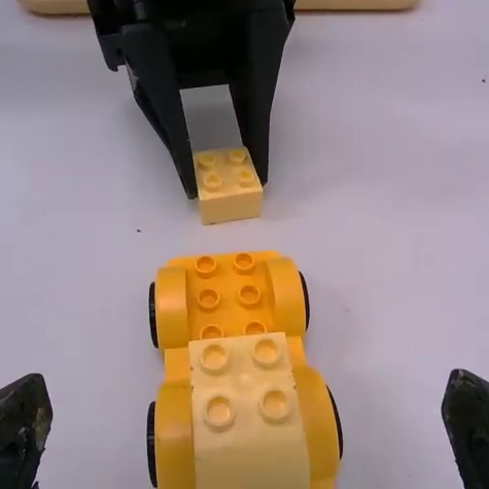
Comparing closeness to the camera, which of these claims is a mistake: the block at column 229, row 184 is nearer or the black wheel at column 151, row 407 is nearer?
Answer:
The block is nearer.
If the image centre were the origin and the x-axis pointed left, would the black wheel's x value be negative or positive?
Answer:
Positive.
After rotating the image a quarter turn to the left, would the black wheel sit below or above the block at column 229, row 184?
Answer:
Below.
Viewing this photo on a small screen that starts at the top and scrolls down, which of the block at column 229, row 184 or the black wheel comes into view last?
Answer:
The black wheel.
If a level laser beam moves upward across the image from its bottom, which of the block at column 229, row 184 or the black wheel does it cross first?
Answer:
The black wheel.
